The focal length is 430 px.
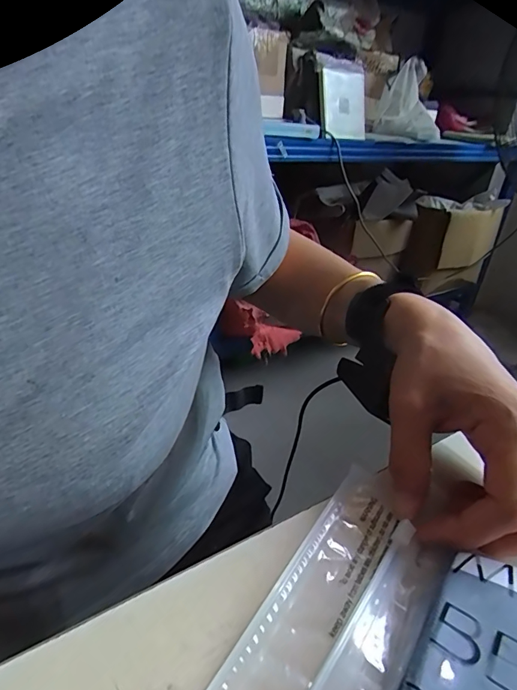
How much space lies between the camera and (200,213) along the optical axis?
198 mm

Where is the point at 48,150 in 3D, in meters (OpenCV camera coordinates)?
(-0.073, -0.067, 0.148)

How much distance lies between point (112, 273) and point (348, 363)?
204mm

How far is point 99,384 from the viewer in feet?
0.608

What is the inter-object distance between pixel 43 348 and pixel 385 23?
1649 mm

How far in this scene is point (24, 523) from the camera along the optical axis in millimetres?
192

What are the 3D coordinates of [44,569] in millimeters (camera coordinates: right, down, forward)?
(-134, 140, 267)

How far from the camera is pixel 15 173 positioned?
14.4 centimetres

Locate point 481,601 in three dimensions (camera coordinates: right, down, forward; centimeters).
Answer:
(8.6, 9.9, 16.5)

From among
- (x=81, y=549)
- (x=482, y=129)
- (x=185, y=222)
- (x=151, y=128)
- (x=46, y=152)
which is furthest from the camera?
(x=482, y=129)

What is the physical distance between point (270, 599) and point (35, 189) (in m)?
0.181

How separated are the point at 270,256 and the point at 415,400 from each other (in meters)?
0.137

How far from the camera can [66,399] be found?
0.179 meters

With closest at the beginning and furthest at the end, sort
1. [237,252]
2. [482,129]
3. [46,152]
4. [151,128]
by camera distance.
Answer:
1. [46,152]
2. [151,128]
3. [237,252]
4. [482,129]

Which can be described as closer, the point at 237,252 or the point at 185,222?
the point at 185,222

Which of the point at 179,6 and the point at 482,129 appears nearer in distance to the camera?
the point at 179,6

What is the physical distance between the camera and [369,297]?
0.965ft

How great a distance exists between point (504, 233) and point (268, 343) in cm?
97.3

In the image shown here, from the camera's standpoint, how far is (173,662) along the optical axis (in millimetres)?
158

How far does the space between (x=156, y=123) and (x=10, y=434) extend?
0.138 meters

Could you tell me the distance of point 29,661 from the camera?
0.154 meters

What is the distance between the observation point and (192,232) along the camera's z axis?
0.653ft
